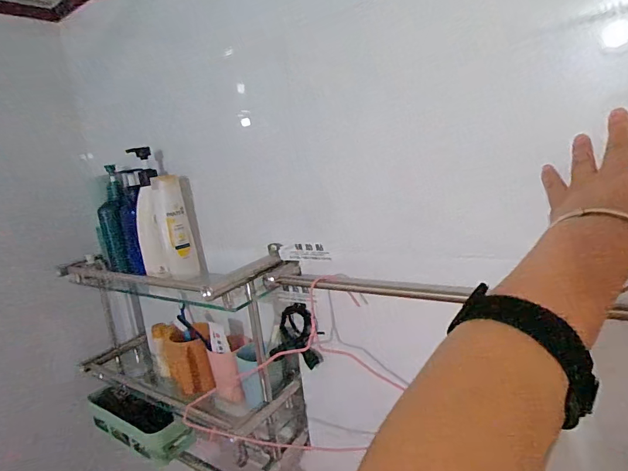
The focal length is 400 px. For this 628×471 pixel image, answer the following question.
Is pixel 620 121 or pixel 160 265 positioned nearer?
pixel 620 121

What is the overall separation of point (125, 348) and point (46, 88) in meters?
0.572

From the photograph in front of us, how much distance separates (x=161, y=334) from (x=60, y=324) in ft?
0.598

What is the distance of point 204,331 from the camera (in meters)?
0.679

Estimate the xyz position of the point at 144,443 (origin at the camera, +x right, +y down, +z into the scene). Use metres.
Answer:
(-0.318, 0.389, 0.732)

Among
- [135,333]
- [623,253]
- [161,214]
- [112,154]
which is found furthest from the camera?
[135,333]

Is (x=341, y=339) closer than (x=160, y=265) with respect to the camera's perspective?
Yes

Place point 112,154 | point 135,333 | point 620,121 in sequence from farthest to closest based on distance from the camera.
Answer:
point 135,333, point 112,154, point 620,121

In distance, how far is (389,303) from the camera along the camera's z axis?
56.3 centimetres

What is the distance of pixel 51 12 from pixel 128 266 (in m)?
0.520

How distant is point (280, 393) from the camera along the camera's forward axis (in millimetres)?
666

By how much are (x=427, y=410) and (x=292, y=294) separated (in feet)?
1.438

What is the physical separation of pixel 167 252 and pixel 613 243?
613mm

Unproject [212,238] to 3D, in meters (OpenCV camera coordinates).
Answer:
(-0.194, 0.005, 0.757)

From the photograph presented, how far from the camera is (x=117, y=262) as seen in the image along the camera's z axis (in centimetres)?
75.7

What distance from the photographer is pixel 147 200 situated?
0.671 m

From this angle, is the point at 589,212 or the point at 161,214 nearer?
the point at 589,212

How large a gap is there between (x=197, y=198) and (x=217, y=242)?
0.092 m

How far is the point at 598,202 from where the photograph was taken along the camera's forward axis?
12.00 inches

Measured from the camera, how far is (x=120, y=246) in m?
0.769

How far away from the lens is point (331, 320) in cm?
61.6

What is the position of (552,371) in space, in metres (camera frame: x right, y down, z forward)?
(0.118, 0.068, 0.214)

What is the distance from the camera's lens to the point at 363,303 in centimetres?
56.6
